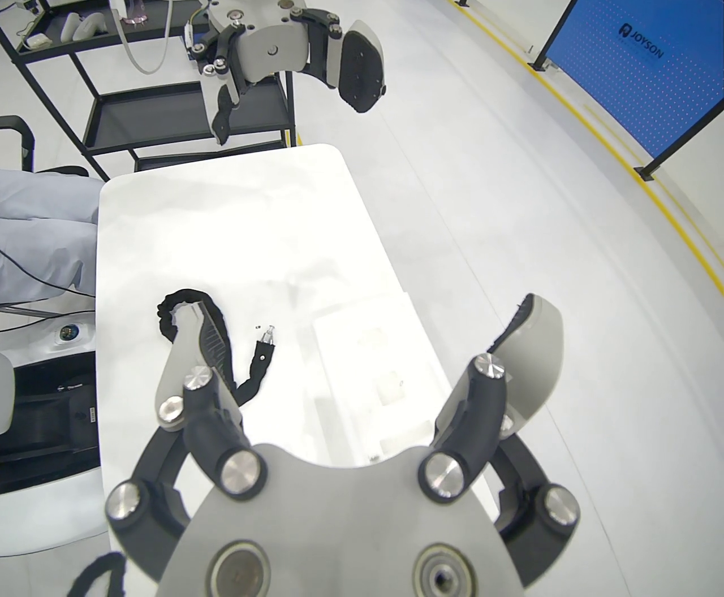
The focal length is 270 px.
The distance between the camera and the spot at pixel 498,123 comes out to 1.94 meters.
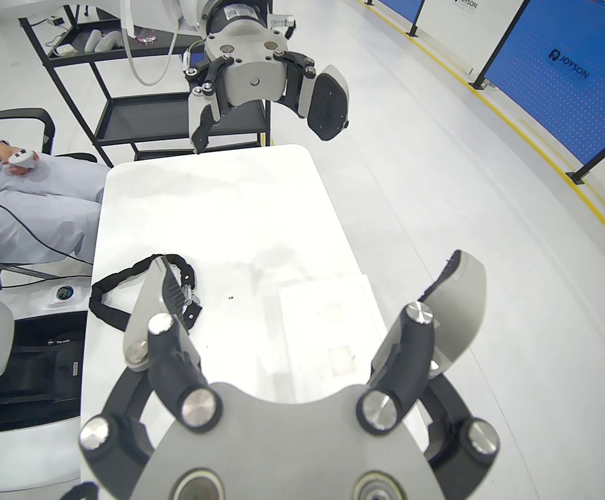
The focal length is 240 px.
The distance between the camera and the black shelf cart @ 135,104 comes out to 1.09 meters.
